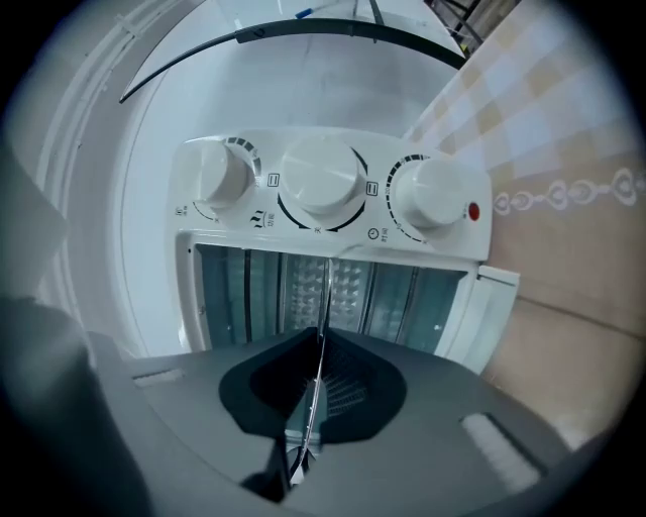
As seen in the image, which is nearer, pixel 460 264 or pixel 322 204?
pixel 322 204

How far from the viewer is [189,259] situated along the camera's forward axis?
9.3 centimetres

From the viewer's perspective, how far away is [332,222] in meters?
0.08

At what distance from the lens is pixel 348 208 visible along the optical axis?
78 millimetres

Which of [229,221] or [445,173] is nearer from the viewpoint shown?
[445,173]

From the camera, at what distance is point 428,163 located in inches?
2.40

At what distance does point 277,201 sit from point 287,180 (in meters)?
0.02

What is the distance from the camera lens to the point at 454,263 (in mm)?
86

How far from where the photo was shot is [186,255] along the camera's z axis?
91mm

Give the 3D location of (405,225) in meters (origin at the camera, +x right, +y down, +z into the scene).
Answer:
(0.048, -0.016, 0.079)

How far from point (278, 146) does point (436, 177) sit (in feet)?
0.29

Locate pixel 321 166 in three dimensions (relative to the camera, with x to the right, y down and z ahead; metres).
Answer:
(0.000, -0.039, 0.061)

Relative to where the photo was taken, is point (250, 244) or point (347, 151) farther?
point (250, 244)

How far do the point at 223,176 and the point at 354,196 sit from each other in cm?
6.8

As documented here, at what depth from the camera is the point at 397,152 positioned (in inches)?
2.92

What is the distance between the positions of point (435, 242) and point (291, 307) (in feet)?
1.09

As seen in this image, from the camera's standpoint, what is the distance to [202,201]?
0.223ft

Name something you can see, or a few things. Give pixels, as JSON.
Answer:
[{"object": "thin wire rack", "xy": [326, 287]}]
